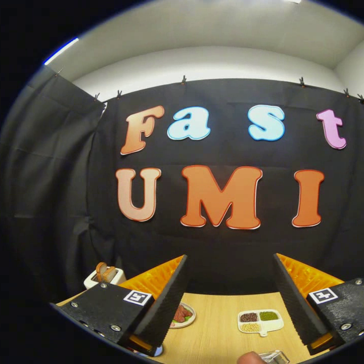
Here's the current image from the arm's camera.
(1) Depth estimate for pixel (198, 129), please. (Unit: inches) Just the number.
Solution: 29.1
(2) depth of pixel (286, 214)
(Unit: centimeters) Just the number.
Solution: 56.7
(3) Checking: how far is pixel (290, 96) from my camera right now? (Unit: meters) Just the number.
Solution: 0.601
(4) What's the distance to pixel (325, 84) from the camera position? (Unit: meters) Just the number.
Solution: 0.561
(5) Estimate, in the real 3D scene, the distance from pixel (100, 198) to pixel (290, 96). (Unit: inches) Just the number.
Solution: 49.2
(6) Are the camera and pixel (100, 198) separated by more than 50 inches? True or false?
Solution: False.
